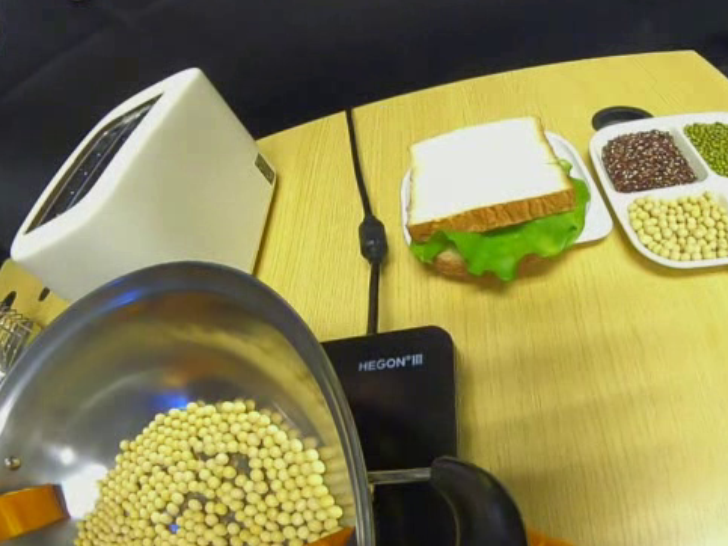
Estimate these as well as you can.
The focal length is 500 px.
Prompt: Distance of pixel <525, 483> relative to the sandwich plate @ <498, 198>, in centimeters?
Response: 17.7 cm

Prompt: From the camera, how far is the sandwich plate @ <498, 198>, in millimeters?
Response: 271 mm

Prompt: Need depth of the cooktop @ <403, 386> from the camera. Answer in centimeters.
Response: 22.1 cm

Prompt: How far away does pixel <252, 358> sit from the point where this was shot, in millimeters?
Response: 215 mm

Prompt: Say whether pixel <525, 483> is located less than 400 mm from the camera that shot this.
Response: Yes

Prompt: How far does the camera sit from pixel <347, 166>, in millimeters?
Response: 449 mm

